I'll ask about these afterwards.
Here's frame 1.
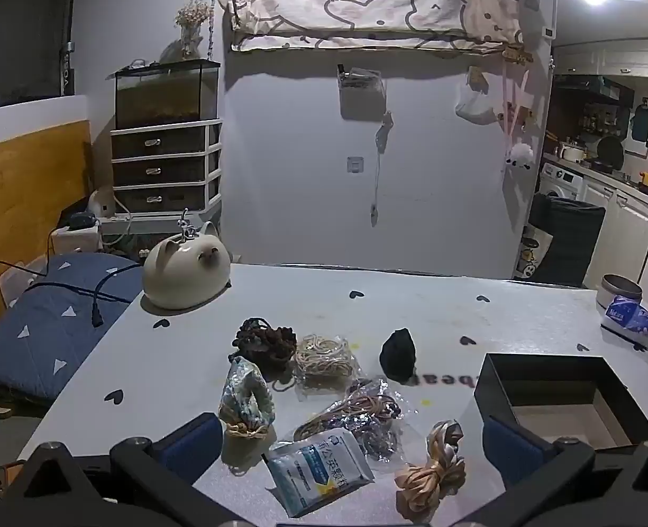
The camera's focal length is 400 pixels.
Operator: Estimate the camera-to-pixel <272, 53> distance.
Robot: 1190 mm
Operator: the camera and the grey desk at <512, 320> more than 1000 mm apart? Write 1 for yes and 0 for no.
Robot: 0
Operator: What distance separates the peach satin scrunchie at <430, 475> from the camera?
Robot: 329 mm
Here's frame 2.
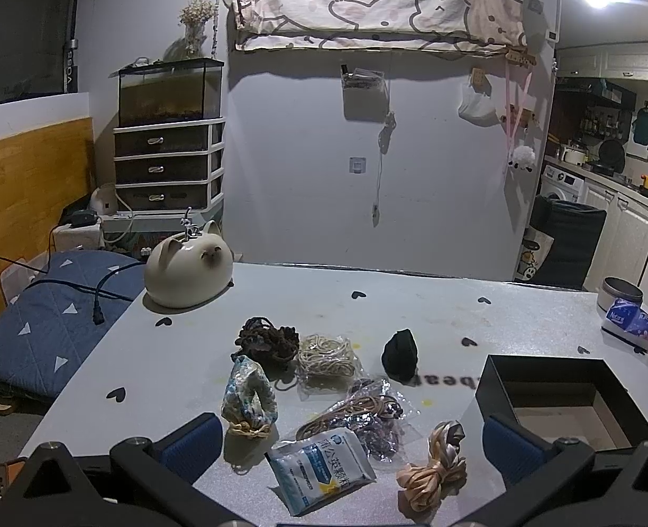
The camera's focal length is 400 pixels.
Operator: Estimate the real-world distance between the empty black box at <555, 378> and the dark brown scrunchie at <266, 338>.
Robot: 403 mm
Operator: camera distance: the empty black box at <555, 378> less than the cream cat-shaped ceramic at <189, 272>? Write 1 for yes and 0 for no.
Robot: 1
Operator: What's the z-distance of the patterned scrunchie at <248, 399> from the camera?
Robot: 389 mm
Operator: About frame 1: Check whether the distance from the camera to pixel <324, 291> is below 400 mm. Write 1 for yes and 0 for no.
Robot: 0
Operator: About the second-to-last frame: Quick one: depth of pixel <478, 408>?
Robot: 460 mm
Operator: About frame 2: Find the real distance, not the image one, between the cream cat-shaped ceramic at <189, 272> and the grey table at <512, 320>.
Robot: 588 mm
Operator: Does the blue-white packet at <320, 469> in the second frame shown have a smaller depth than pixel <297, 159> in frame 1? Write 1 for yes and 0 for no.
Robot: 1
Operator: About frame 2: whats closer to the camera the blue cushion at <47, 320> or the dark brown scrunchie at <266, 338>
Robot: the dark brown scrunchie
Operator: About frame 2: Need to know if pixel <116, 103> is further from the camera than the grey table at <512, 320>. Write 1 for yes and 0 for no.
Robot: 1
